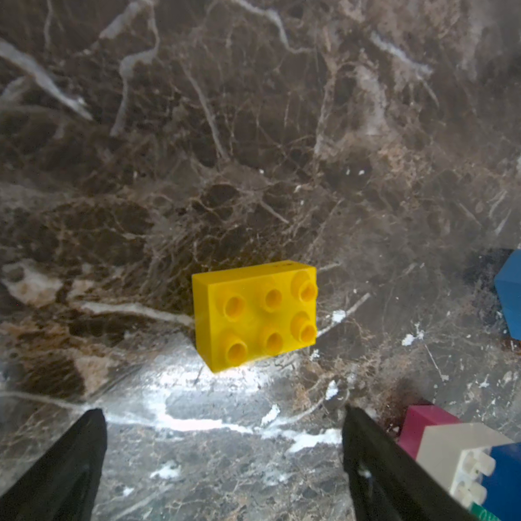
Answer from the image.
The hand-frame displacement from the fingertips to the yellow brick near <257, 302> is 0.013 meters right, 0.026 meters up and 0.028 meters forward.
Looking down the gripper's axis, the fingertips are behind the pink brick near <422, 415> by 0.060 meters.
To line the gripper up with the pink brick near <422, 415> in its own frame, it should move 0.126 meters right and 0.076 meters down.
